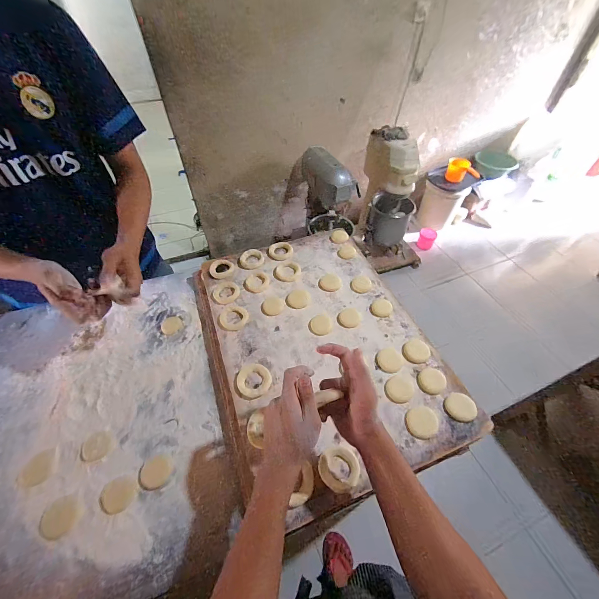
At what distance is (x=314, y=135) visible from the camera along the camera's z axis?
177.4 cm

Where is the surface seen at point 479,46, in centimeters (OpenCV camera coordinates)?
(101.2, -142.0, 162.7)

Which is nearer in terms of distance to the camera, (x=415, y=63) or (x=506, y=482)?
(x=506, y=482)

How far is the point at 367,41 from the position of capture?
148.7 cm

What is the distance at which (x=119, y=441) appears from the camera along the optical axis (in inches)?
20.73

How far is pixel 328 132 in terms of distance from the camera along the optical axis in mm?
1773

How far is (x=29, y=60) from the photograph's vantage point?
1.751 feet

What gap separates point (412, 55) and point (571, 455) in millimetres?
1966

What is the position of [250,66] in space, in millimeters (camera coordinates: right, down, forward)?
(-252, -1191, 1477)

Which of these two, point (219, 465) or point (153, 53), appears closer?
point (219, 465)

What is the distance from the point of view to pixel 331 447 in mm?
485

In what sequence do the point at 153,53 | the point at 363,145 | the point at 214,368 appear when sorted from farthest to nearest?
the point at 363,145 → the point at 153,53 → the point at 214,368

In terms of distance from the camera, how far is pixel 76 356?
2.050ft

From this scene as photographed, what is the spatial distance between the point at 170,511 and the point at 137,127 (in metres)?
0.813

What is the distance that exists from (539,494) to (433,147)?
6.695 ft

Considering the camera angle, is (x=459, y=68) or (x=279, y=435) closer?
(x=279, y=435)

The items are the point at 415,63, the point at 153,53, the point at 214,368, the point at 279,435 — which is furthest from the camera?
the point at 415,63

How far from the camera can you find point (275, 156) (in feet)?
5.885

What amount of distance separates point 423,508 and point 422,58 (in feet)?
6.612

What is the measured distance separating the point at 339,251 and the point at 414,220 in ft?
5.806

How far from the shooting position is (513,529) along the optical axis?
127.8 cm

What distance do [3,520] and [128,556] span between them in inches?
8.53

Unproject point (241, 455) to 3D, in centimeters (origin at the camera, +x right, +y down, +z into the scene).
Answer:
(-9.9, 26.8, 49.8)
